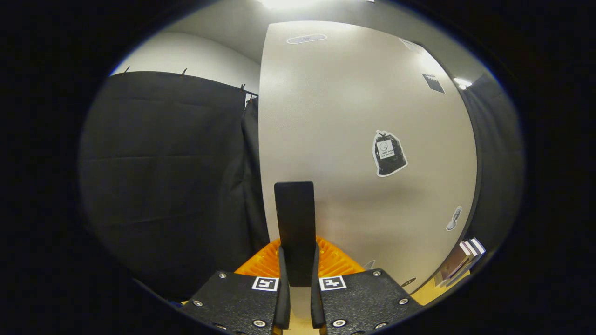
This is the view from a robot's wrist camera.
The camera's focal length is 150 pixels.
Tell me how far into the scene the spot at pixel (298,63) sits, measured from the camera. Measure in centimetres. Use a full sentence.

The distance between the lens and the spot at pixel (298,63) is 16.6 centimetres.

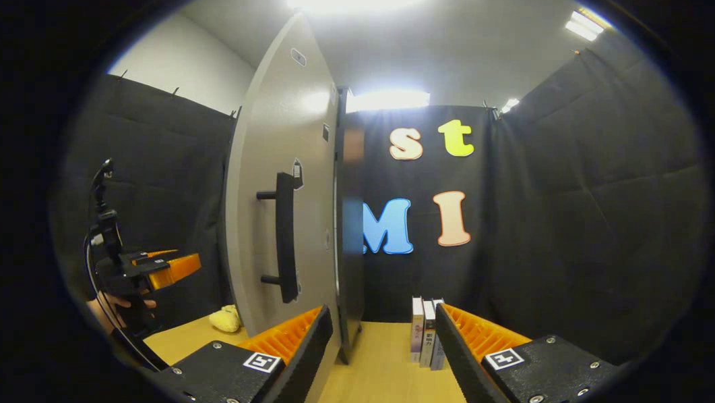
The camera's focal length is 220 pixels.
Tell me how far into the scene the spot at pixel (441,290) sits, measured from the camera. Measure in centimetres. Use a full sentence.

The distance between the lens and the spot at pixel (441,290) is 73.0 centimetres.

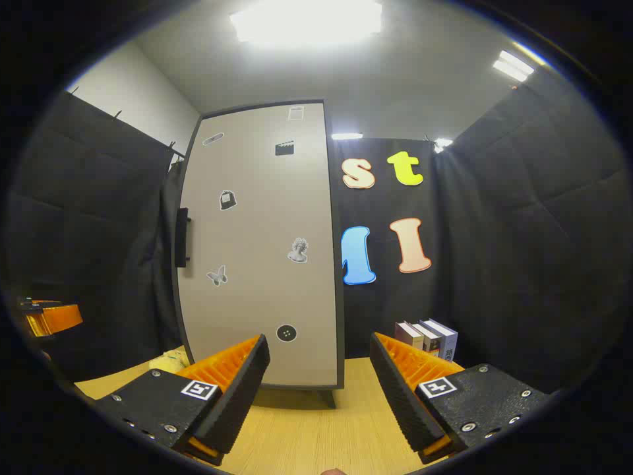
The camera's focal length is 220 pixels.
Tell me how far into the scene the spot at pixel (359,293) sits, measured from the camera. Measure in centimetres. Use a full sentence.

The distance between the lens and the spot at pixel (359,293) is 86.8 centimetres.

